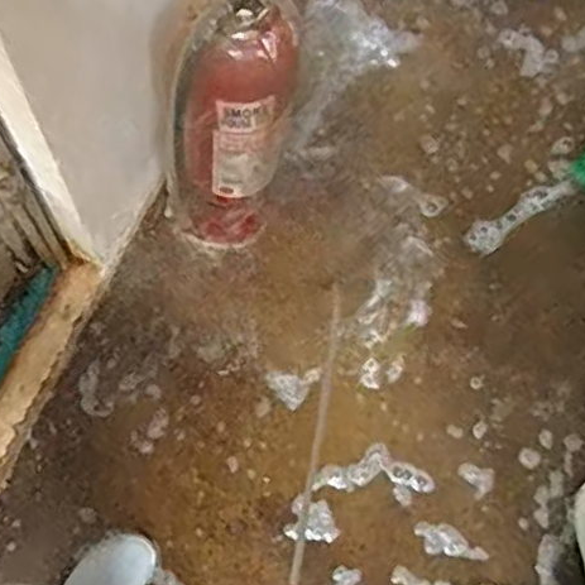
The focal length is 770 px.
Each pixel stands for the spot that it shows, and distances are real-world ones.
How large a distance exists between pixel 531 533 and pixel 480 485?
4.87 inches

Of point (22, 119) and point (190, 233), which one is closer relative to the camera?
point (22, 119)

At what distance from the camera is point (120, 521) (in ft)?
4.49

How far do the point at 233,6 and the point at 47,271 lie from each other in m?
0.64

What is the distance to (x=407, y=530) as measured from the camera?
1389 mm

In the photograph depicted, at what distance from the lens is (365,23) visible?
1.70 m

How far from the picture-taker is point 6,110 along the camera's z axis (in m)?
0.94

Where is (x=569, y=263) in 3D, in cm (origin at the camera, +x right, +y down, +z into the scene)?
(55.5, -5.4, 158.9)

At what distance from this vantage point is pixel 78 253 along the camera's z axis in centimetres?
142.3

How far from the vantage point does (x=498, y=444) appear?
145.3 cm

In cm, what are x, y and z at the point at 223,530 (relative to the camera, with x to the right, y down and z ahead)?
(-12.6, 42.9, 136.0)

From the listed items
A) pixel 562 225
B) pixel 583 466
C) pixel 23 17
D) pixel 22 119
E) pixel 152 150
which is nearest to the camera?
pixel 23 17

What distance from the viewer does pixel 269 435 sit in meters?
1.42

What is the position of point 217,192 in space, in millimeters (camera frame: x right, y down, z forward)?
(-127, -164, 1304)

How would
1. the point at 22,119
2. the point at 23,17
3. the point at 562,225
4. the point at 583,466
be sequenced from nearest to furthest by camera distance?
1. the point at 23,17
2. the point at 22,119
3. the point at 583,466
4. the point at 562,225

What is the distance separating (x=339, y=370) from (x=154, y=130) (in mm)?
553

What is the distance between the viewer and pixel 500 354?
1505 millimetres

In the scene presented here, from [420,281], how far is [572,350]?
0.33 m

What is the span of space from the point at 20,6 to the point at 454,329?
3.273ft

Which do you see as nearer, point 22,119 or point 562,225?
point 22,119

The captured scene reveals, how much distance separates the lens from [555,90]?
1.69 meters

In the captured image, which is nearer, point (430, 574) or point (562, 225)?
point (430, 574)

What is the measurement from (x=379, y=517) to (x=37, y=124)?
0.89 metres
